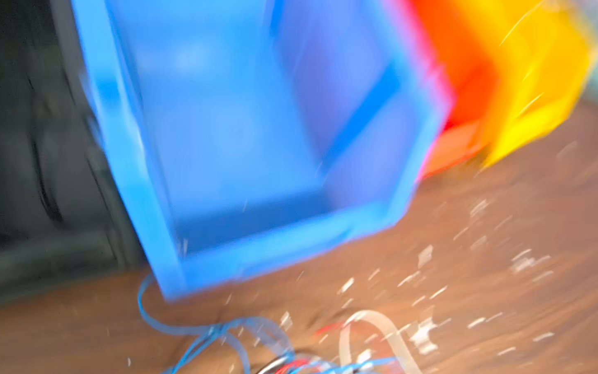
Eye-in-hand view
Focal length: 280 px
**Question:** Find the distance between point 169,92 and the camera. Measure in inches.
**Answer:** 9.3in.

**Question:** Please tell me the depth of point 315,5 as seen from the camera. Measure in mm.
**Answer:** 217mm.

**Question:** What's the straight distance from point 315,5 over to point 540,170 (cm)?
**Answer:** 33.0cm.

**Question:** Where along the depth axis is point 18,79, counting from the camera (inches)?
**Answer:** 7.9in.

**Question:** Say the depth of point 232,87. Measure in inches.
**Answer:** 10.2in.

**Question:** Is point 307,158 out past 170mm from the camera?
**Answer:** Yes.

